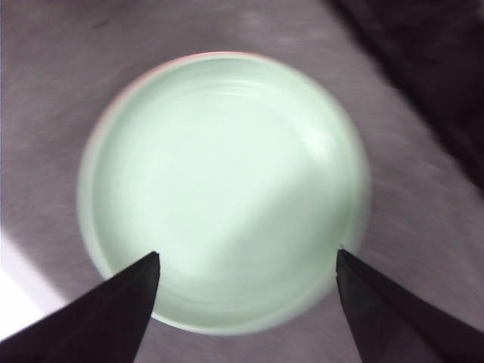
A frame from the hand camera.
the green plate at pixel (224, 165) left or right of hand	left
forward reach from the gripper tips to the green plate	16 centimeters
